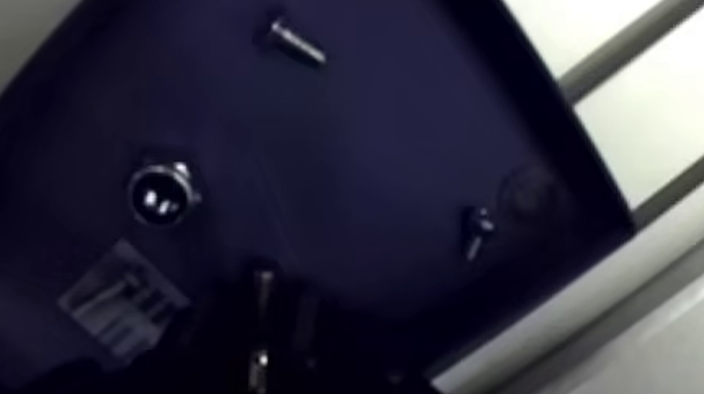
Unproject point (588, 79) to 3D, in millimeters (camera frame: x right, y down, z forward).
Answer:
(65, -34, 164)

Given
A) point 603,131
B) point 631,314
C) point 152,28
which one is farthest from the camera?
point 631,314

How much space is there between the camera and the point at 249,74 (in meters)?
0.15

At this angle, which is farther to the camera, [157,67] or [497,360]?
[497,360]

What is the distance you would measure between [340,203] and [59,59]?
8.3 centimetres

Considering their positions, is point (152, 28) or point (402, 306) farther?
point (402, 306)

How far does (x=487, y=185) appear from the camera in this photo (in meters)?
0.17

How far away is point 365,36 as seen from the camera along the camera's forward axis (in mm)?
148

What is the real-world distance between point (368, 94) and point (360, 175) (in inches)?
0.87

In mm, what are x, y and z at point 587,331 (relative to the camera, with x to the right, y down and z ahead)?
(79, 44, 197)

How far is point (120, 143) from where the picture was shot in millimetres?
158

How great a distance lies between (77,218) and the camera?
167mm

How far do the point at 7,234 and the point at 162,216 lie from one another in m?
0.06

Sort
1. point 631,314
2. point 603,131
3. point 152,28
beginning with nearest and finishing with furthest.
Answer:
point 152,28
point 603,131
point 631,314

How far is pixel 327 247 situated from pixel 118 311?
69 mm

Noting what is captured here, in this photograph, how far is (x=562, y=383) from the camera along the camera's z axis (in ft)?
0.64

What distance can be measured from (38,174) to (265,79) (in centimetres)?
7.1

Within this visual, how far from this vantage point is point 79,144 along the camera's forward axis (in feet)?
0.52

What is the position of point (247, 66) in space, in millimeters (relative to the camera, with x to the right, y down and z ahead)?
(-26, -32, 151)

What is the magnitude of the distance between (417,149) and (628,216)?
2.21 inches

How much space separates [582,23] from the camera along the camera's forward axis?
0.501ft

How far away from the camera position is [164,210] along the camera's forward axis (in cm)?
15.8

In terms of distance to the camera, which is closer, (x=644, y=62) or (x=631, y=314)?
(x=644, y=62)
